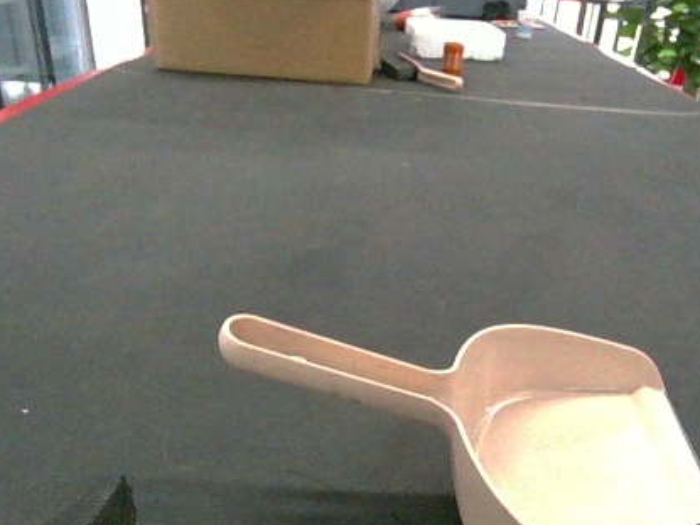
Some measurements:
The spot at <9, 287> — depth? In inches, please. 24.1 in.
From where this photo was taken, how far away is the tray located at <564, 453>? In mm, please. 403 mm.
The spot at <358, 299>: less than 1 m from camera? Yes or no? Yes.
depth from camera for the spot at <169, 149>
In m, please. 1.076 m.
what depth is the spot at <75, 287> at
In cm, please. 62.1 cm.
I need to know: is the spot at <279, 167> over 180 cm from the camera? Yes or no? No.
